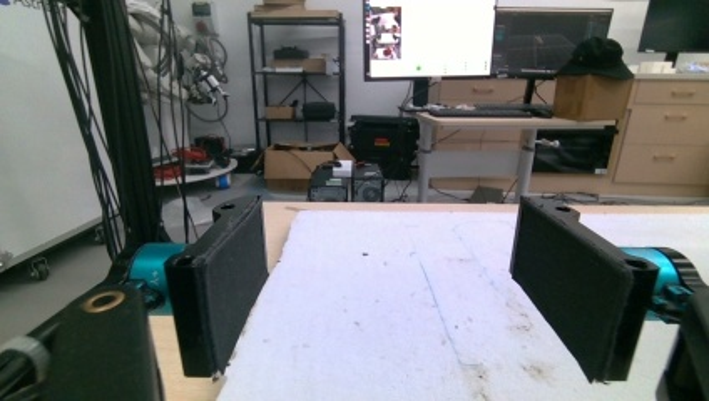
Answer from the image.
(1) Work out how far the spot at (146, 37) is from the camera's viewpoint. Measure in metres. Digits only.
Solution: 2.37
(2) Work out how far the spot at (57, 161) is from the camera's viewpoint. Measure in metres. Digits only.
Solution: 1.73
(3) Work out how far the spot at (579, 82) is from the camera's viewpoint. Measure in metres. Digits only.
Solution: 1.46
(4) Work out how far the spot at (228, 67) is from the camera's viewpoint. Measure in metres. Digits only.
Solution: 3.24
